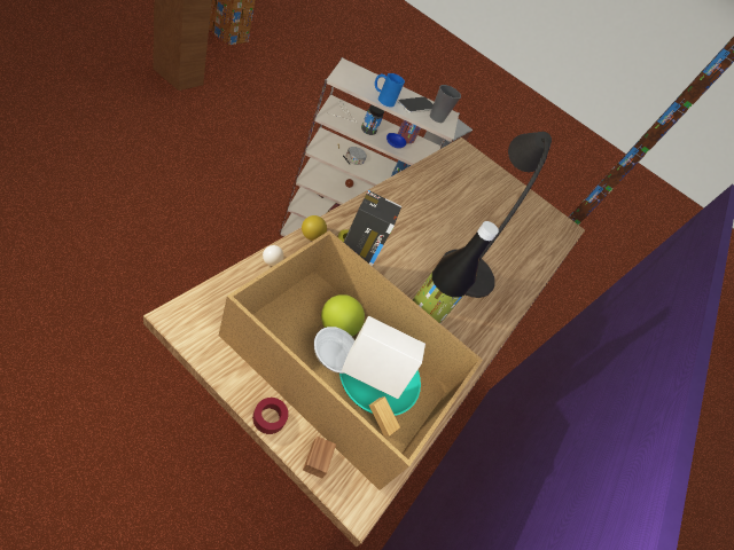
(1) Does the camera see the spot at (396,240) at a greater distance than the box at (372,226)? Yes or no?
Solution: Yes.
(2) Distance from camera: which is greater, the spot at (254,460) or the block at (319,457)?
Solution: The spot at (254,460).
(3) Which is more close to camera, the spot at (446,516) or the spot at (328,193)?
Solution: The spot at (446,516).
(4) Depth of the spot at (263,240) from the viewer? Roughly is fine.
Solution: Approximately 2.2 meters.
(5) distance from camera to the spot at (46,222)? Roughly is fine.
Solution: Approximately 1.9 meters.
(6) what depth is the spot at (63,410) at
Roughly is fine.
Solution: Approximately 1.5 meters.
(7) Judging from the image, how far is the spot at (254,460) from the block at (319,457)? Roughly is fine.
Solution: Approximately 1.0 meters.
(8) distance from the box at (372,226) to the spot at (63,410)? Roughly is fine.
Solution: Approximately 1.2 meters.
